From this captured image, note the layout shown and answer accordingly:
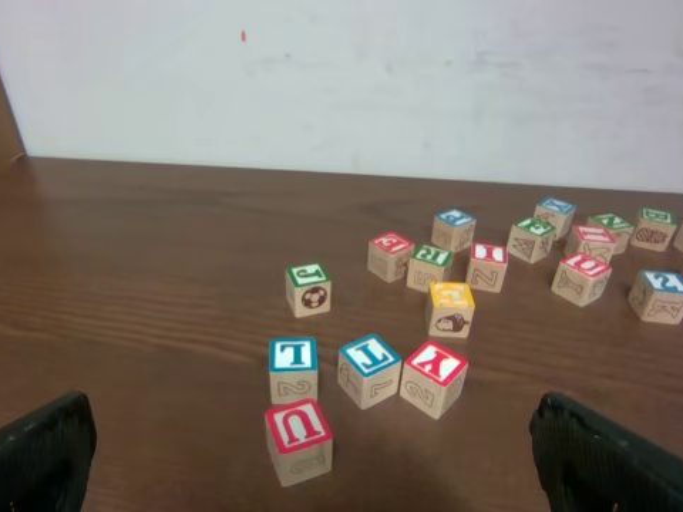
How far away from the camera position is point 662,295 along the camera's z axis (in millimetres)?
369

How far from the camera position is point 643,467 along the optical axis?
2.67 inches

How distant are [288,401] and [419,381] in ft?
0.276

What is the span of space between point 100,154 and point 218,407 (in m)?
0.514

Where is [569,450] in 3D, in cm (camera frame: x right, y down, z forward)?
(4.0, 3.4, 8.3)

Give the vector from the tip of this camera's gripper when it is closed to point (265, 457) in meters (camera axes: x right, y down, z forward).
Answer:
(-0.037, 0.084, 0.172)

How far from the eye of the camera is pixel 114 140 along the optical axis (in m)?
0.639

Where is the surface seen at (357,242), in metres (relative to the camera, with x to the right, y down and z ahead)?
(0.016, -0.014, 0.472)

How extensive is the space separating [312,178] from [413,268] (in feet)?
0.840

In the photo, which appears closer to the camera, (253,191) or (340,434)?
(340,434)

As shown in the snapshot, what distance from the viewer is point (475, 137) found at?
58.6 cm

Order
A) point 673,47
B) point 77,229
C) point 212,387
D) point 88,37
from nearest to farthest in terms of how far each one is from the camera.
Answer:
point 212,387, point 77,229, point 673,47, point 88,37

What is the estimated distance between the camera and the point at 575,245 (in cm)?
44.1

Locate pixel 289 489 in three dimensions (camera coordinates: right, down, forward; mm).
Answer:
(-29, 128, 251)

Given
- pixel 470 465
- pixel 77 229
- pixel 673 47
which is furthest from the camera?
pixel 673 47

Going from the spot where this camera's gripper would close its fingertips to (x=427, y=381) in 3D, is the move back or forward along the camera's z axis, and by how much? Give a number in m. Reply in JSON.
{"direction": "forward", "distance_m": 0.190}

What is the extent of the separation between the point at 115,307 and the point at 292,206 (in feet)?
0.761

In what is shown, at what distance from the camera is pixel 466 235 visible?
45.9cm

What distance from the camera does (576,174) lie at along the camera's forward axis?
0.597m

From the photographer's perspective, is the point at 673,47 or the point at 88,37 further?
the point at 88,37

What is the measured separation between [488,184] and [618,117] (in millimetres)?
158

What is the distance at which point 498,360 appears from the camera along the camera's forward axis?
34.0 cm

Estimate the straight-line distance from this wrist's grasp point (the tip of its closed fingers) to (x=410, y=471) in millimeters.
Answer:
197

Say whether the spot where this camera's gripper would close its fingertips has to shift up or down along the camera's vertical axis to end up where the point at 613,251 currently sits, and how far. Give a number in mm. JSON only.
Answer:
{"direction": "up", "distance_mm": 39}

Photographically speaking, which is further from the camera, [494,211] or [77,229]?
[494,211]

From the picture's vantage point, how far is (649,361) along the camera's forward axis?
34.6cm

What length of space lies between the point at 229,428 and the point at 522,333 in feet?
0.756
